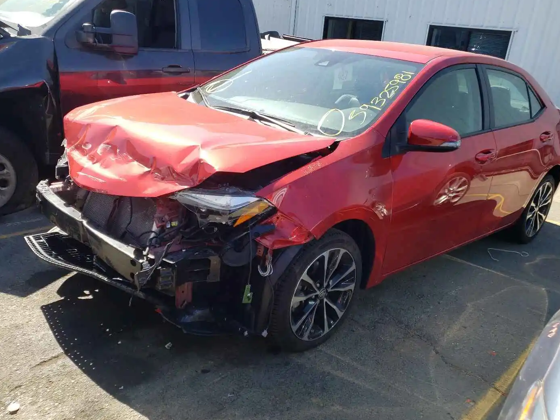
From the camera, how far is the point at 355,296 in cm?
348

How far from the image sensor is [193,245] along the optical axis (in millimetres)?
2667

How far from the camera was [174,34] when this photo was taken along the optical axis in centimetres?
519

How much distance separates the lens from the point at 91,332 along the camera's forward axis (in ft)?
10.1

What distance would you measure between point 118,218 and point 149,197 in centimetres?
44

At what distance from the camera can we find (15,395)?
8.36 ft

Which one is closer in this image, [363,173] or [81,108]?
[363,173]

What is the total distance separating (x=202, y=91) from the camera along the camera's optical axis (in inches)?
161

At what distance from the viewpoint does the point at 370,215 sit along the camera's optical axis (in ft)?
10.3

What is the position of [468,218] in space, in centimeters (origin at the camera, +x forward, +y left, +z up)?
(406, -147, -7)

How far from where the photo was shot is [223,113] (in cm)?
349

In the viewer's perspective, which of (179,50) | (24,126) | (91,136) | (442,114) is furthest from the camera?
(179,50)

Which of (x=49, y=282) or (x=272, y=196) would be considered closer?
(x=272, y=196)

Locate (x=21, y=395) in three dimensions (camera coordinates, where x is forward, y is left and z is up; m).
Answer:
(2.55, 1.28, -0.92)

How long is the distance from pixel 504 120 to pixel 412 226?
1.48 meters

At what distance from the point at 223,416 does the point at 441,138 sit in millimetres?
2019

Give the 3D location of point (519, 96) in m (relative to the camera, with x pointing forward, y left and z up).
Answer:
(4.65, -2.13, 1.01)

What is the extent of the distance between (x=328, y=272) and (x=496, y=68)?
2.52 metres

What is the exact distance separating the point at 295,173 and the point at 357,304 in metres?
1.50

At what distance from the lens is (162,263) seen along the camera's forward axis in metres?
2.55

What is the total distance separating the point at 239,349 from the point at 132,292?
78 centimetres

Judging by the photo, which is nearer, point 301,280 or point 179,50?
point 301,280

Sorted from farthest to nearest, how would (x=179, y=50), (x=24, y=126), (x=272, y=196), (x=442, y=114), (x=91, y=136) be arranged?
(x=179, y=50) > (x=24, y=126) > (x=442, y=114) > (x=91, y=136) > (x=272, y=196)
